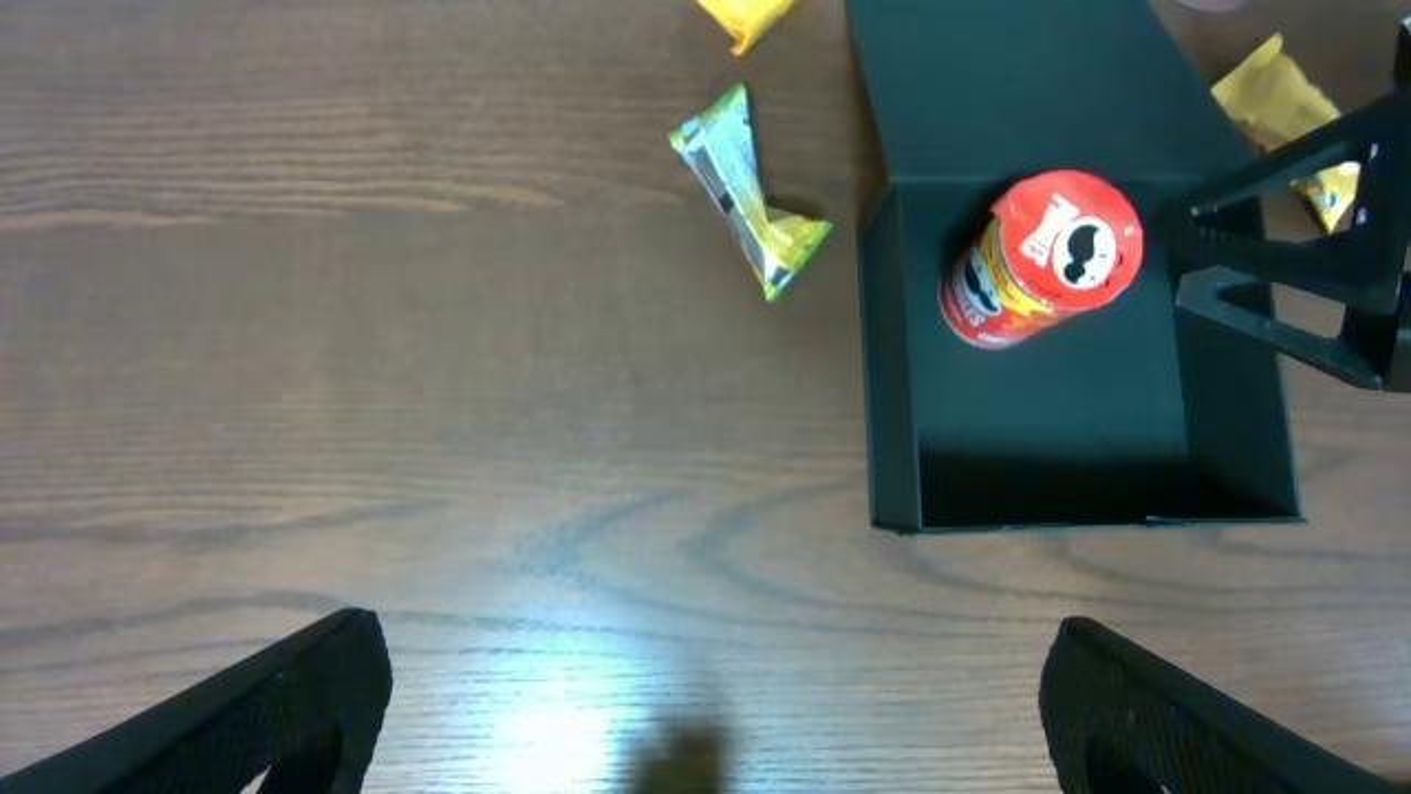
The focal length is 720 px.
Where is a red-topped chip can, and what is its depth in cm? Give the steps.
Location: (1050, 265)
Edges: (940, 296), (1134, 212)
Apparent size = sqrt((1134 - 940)**2 + (296 - 212)**2) = 211 px
Actual size ~ 10.7 cm
Distance = focal length * actual size / apparent size = 720 * 10.7 / 211 = 36.5 cm
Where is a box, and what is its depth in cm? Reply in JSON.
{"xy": [1099, 426], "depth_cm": 43.3}
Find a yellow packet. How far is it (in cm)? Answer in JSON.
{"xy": [1271, 100], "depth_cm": 43.4}
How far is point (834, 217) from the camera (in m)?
0.45
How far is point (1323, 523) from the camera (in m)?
0.43
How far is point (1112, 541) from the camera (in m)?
0.43
